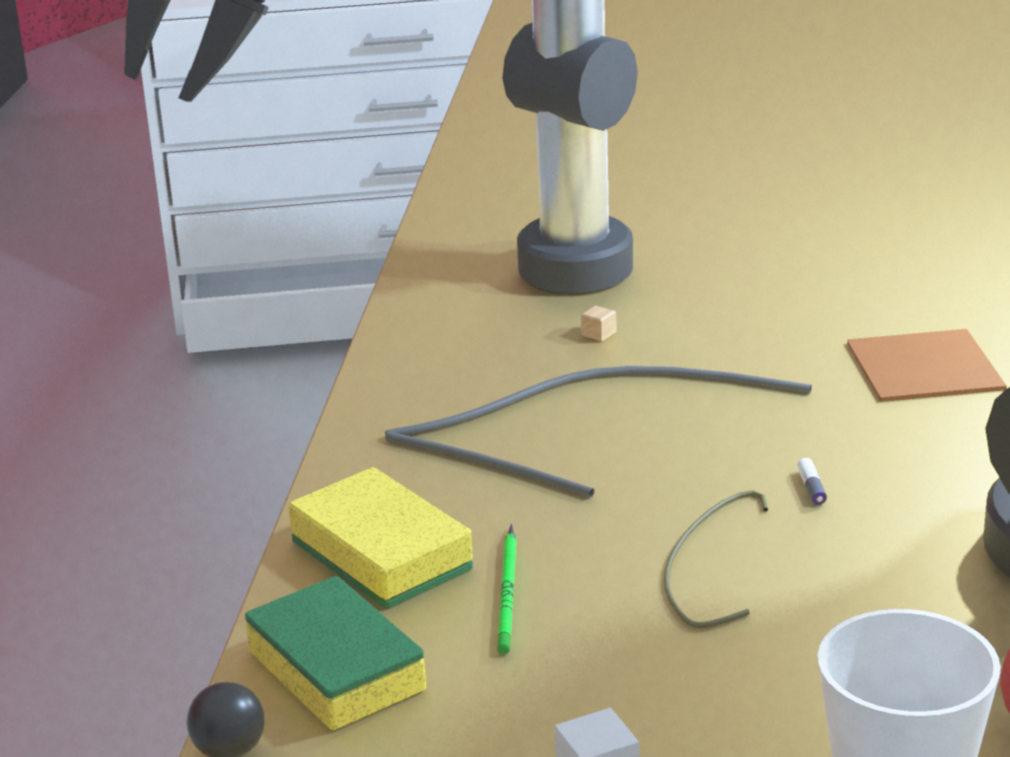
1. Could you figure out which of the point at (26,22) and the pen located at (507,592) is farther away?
the point at (26,22)
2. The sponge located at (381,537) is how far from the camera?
1.3 m
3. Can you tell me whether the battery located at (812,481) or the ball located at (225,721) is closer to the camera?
the ball
